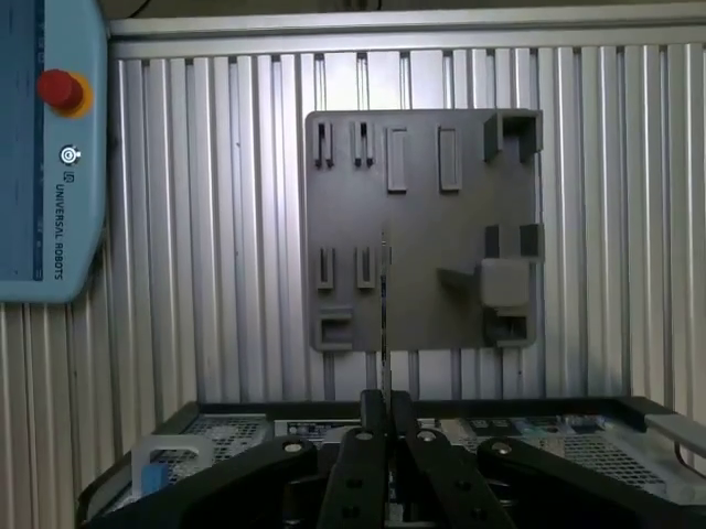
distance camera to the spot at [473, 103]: 399mm
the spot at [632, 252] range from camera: 403mm
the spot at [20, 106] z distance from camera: 367mm
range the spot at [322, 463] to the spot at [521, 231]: 336mm
